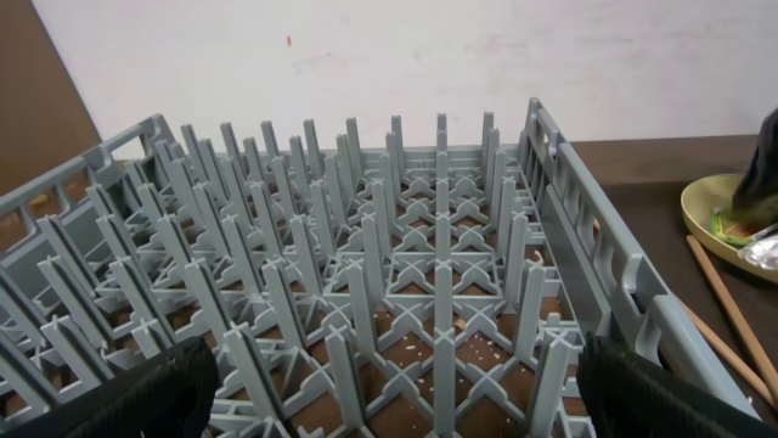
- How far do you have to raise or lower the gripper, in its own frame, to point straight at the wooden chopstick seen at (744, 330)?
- 12.0 cm down
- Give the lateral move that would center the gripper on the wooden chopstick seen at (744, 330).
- 25.0 cm to the right
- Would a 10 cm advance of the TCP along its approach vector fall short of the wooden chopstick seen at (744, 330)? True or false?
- true
